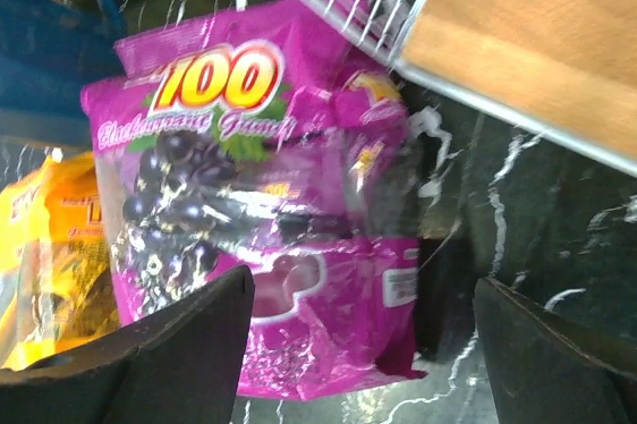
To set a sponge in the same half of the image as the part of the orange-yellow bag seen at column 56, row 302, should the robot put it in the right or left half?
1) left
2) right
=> 1
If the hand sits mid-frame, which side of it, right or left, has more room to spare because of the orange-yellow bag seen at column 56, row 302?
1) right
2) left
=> 1
